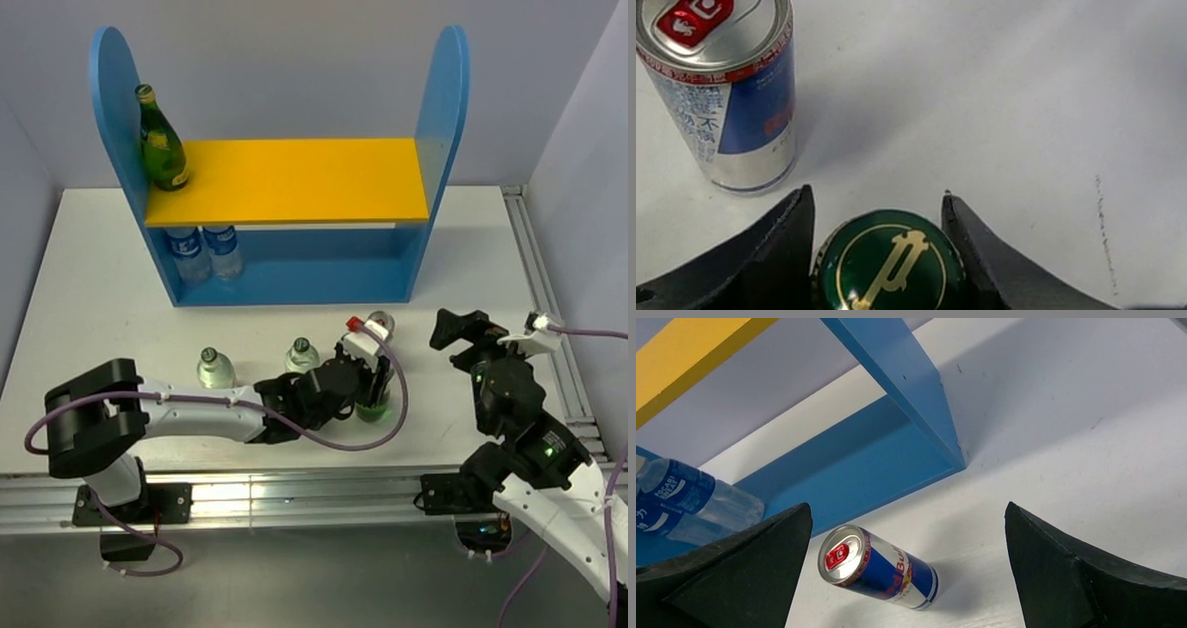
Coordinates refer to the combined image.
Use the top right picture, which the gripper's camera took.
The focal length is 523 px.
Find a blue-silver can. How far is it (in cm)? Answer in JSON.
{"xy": [718, 66], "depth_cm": 16.0}
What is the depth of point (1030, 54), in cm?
34.3
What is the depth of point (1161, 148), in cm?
33.3
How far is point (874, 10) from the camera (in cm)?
33.6
